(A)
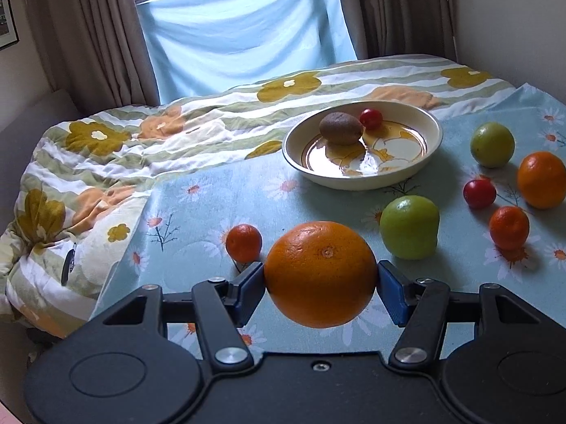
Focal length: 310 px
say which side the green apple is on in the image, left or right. Right.
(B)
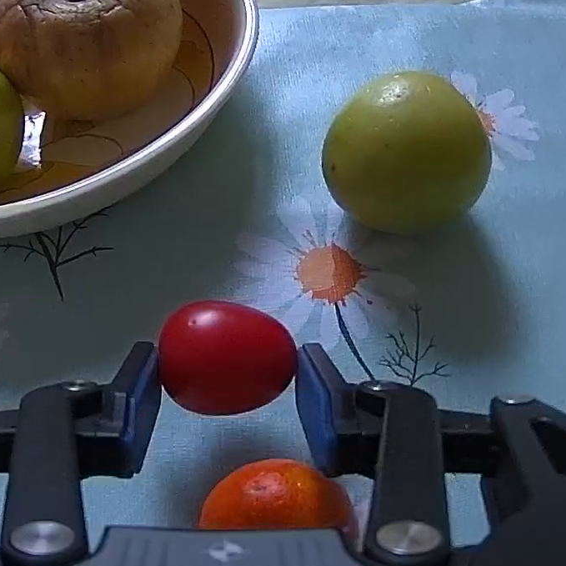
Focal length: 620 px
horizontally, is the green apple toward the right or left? Right.
